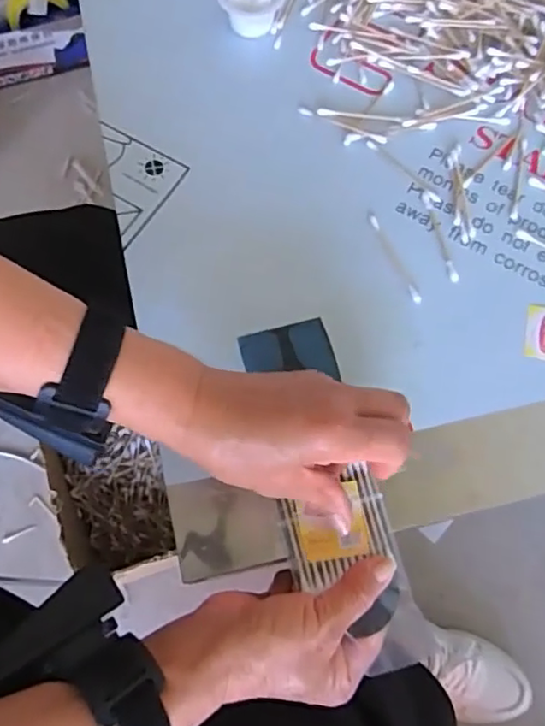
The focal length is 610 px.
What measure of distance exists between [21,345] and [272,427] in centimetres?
12.7

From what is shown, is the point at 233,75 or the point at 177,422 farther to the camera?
the point at 233,75

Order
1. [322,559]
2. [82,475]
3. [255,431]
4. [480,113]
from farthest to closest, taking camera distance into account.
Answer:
[82,475], [480,113], [322,559], [255,431]

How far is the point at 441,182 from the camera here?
0.454m

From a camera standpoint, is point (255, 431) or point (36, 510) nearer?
point (255, 431)

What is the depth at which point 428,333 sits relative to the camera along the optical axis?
0.416 meters

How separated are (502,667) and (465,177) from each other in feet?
1.881

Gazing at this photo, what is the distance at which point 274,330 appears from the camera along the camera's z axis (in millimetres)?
412

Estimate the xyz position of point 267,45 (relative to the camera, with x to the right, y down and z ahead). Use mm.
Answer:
(-4, -263, 497)

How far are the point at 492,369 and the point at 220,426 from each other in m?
0.201

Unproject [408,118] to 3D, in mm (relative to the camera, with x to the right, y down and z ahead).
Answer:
(105, -190, 468)

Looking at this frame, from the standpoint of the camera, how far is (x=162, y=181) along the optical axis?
44.7cm

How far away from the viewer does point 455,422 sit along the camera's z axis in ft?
1.296

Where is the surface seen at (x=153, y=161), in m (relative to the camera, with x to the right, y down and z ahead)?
(-0.090, -0.153, 0.454)

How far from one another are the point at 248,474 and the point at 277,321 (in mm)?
129

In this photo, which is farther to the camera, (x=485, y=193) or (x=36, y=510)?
(x=36, y=510)

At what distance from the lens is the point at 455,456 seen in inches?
15.35

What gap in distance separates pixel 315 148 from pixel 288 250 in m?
0.094

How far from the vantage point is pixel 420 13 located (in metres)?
0.495

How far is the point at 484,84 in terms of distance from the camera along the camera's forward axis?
478mm

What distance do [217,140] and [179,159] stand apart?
34 mm

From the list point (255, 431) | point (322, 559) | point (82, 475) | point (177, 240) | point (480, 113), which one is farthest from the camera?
point (82, 475)

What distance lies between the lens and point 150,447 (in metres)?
0.739
